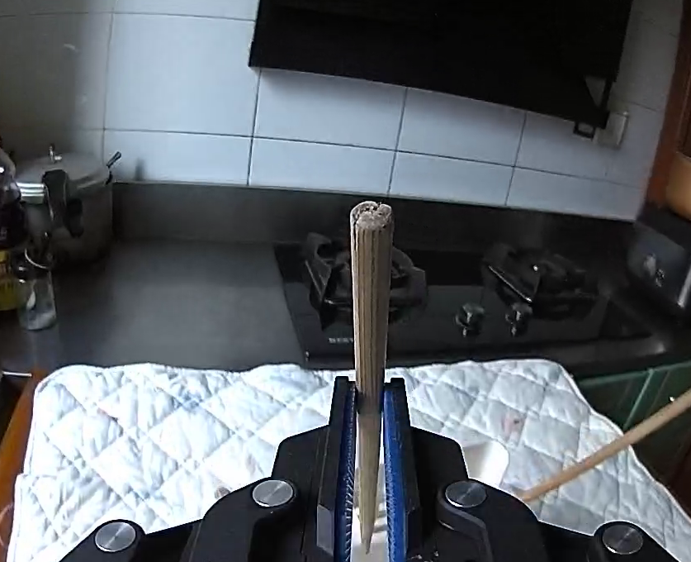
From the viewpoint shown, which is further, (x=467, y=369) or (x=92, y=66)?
(x=92, y=66)

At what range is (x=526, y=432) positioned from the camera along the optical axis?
0.60 m

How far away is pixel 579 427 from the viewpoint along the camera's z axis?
614 millimetres

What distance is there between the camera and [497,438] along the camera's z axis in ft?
1.93

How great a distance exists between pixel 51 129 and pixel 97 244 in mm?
297

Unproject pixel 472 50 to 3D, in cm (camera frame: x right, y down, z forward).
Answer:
(27.1, -49.6, 99.6)

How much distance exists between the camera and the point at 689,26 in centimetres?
111.5

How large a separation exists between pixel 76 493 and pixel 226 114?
818mm

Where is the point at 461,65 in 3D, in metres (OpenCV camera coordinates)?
(0.246, -0.463, 1.010)

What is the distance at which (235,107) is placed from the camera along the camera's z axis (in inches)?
39.84

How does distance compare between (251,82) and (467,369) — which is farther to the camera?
(251,82)

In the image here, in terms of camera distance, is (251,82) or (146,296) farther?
(251,82)

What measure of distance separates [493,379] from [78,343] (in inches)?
23.84

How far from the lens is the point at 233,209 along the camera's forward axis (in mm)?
1081

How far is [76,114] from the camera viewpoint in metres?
0.93

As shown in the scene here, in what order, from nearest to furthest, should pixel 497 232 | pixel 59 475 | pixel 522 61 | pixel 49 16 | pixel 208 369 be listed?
pixel 59 475, pixel 208 369, pixel 49 16, pixel 522 61, pixel 497 232

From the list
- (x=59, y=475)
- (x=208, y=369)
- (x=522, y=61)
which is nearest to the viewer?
(x=59, y=475)

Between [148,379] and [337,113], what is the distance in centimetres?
71.8

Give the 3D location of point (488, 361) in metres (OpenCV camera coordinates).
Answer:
(0.233, 0.133, 0.805)

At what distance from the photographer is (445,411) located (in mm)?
625

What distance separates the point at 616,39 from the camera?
1038 millimetres

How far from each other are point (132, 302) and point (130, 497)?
43.3 centimetres

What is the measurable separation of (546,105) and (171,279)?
0.92 m
